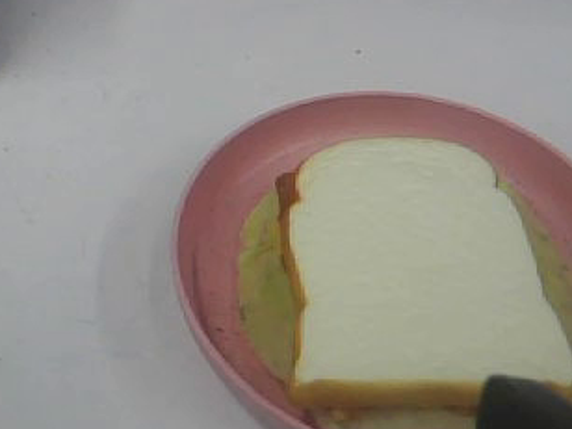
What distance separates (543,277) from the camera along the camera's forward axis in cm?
42.5

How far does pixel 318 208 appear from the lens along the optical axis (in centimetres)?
41.6

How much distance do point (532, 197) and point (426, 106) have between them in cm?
7.0

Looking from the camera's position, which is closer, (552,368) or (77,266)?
(552,368)

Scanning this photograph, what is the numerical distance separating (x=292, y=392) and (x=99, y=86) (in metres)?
0.242

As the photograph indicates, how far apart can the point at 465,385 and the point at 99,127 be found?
0.247 m

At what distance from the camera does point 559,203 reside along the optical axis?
46.9 cm

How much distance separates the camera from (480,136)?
486mm

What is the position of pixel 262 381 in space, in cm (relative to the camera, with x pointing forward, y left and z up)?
(39.2, 1.0, -7.0)

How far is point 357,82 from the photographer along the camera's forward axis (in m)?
0.543

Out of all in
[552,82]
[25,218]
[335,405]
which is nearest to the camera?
[335,405]

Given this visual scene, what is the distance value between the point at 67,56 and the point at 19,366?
0.216m

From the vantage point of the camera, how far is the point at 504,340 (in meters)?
0.385

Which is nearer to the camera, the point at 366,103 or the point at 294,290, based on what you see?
the point at 294,290

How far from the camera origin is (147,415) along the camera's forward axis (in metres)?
0.388

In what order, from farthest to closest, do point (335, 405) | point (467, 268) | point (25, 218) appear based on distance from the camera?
1. point (25, 218)
2. point (467, 268)
3. point (335, 405)

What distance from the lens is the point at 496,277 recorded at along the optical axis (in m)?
0.406

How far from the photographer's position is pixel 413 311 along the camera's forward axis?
0.387m

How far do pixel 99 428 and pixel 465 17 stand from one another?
1.155 ft

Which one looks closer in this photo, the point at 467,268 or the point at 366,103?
the point at 467,268

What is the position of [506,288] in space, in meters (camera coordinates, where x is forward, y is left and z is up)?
(0.403, -0.092, -0.031)

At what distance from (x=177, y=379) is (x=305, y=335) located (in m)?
0.066

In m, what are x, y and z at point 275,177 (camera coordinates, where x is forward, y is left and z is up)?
(0.473, 0.005, 0.019)
